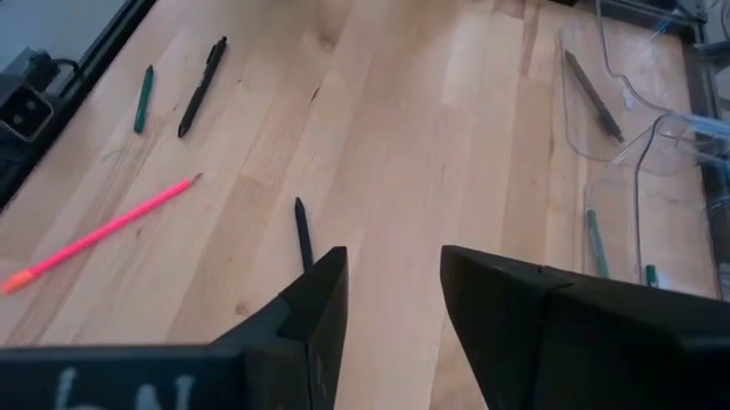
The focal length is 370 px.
<question>Quick check: is the gripper on the right side of the black pencil @ (305, 243)? Yes or no?</question>
<answer>Yes.</answer>
<question>Is the dark green crayon @ (140, 117) at a distance of at most 22 centimetres from the gripper's fingertips, in a straight line? Yes or no?</question>
<answer>No.</answer>
<question>Based on the image, should the gripper go left or right to approach the pink pencil @ (26, 275)?</question>
<answer>Left.</answer>
<question>To be placed on the dark green crayon @ (140, 117), does the pink pencil @ (26, 275) have to go down or up in the frame?</question>
<answer>Up.</answer>
<question>In the image, should the dark green crayon @ (140, 117) move up or down to reach the black pencil @ (305, 243)?</question>
<answer>Down.</answer>
<question>Would the gripper's fingertips pass the black pencil @ (305, 243) on a forward move of 50 centimetres? Yes or no?</question>
<answer>Yes.</answer>
